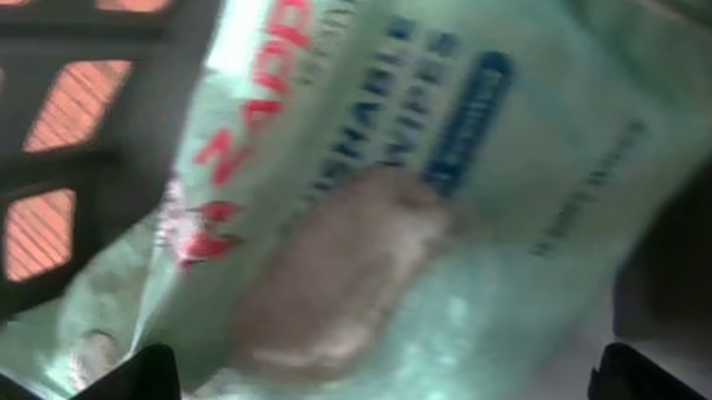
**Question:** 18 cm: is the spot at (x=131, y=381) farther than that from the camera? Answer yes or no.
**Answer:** no

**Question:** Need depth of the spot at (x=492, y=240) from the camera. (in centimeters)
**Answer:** 8.2

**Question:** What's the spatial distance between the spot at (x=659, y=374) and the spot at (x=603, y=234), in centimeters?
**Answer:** 1.9

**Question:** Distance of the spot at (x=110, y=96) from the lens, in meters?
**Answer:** 0.111

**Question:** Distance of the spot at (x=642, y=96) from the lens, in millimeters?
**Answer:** 72

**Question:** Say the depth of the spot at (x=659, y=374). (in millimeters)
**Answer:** 80

